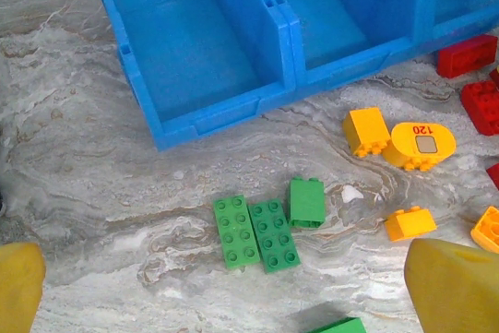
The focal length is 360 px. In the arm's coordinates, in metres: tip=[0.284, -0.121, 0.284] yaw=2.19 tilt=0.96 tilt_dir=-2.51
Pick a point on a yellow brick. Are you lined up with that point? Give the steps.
Yellow brick: at (363, 124)
Where the gripper would land if it went straight down: (228, 310)
Gap right in the picture ≈ 0.142 m
Gap up in the picture ≈ 0.170 m
Picture right, in the arm's axes = (cos(yaw), sin(yaw)) = (cos(2.19), sin(2.19)) = (-0.580, 0.814)
Picture up, in the arm's axes = (-sin(yaw), cos(yaw)) = (-0.814, -0.580)
Move = gap right × picture right + gap up × picture up = 0.142 × (-0.580, 0.814) + 0.170 × (-0.814, -0.580) = (-0.221, 0.017) m
Goal = tip + move = (0.284, -0.121) + (-0.221, 0.017) = (0.063, -0.104) m
Length of the move = √((-0.221)² + 0.017²) = 0.222 m
Lined up (within 0.02 m)? 0.222 ≥ 0.02, so no
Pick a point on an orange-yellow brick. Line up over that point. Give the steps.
Orange-yellow brick: at (412, 223)
Where the gripper would land if it went straight down: (228, 310)
Gap right in the picture ≈ 0.168 m
Gap up in the picture ≈ 0.069 m
Picture right, in the arm's axes = (cos(yaw), sin(yaw)) = (cos(2.19), sin(2.19)) = (-0.580, 0.814)
Picture up, in the arm's axes = (-sin(yaw), cos(yaw)) = (-0.814, -0.580)
Move = gap right × picture right + gap up × picture up = 0.168 × (-0.580, 0.814) + 0.069 × (-0.814, -0.580) = (-0.154, 0.097) m
Goal = tip + move = (0.284, -0.121) + (-0.154, 0.097) = (0.130, -0.024) m
Length of the move = √((-0.154)² + 0.097²) = 0.182 m
Lined up already (within 0.02 m)? 0.182 ≥ 0.02, so no
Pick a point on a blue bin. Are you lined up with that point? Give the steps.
Blue bin: at (206, 48)
Where the gripper would land if it went straight down: (228, 310)
Gap right in the picture ≈ -0.025 m
Gap up in the picture ≈ 0.295 m
Picture right, in the arm's axes = (cos(yaw), sin(yaw)) = (cos(2.19), sin(2.19)) = (-0.580, 0.814)
Picture up, in the arm's axes = (-sin(yaw), cos(yaw)) = (-0.814, -0.580)
Move = gap right × picture right + gap up × picture up = -0.025 × (-0.580, 0.814) + 0.295 × (-0.814, -0.580) = (-0.226, -0.191) m
Goal = tip + move = (0.284, -0.121) + (-0.226, -0.191) = (0.058, -0.312) m
Length of the move = √((-0.226)² + (-0.191)²) = 0.296 m
Lined up (within 0.02 m)? 0.296 ≥ 0.02, so no
